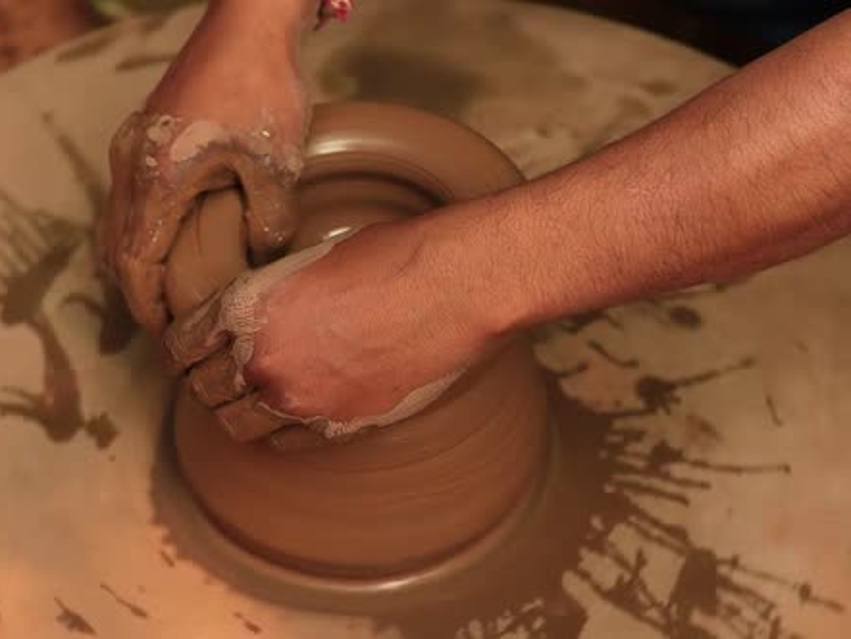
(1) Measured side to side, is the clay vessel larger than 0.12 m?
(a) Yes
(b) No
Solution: a
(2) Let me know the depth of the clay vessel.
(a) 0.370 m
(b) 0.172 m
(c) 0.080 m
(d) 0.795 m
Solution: d
